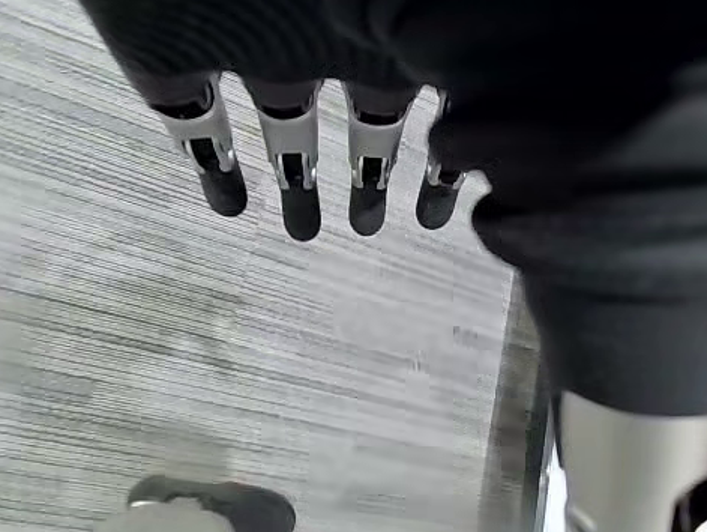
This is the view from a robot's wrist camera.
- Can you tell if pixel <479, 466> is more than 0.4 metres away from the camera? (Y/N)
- Y
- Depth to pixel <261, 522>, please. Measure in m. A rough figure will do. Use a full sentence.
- The distance from the camera to pixel <261, 522> is 0.48 metres.
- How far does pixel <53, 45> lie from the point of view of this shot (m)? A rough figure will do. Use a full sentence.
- As far as I can tell, pixel <53, 45> is 0.50 metres from the camera.
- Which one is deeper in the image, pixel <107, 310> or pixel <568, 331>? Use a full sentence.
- Of pixel <568, 331> and pixel <107, 310>, the camera is farther from pixel <107, 310>.
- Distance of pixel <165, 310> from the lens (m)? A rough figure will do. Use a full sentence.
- Along the camera's viewing axis, pixel <165, 310> is 0.49 metres out.
